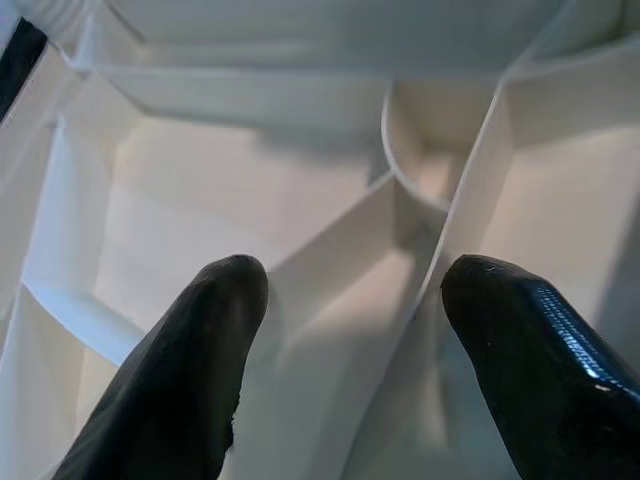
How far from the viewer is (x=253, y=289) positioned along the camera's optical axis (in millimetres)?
93

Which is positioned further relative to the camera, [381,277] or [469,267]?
[381,277]

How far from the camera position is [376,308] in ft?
0.398

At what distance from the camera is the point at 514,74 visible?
104 mm

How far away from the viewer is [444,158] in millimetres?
123

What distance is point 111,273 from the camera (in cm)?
19.6

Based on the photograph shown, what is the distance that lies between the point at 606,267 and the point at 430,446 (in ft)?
0.198

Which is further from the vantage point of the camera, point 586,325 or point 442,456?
point 442,456

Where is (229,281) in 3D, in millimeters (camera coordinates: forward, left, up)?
(81, 19, -9)

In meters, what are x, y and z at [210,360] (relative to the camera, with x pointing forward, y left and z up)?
(0.068, 0.019, -0.021)

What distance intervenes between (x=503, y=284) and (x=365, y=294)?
0.172 feet

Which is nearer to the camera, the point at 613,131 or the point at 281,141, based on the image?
the point at 613,131

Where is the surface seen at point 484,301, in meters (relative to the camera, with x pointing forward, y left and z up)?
(0.082, -0.033, -0.013)

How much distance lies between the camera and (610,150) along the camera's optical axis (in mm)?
104

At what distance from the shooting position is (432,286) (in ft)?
0.334

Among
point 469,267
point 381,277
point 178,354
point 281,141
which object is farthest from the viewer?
point 281,141

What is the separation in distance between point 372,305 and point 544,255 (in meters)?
0.048

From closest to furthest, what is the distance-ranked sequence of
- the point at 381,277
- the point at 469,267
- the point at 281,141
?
1. the point at 469,267
2. the point at 381,277
3. the point at 281,141

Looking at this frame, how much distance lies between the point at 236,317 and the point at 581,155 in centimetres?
9.8

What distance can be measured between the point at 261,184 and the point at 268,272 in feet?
0.180

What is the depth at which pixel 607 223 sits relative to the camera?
10.0 cm

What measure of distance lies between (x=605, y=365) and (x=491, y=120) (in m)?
0.069

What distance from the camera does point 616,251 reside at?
0.321ft
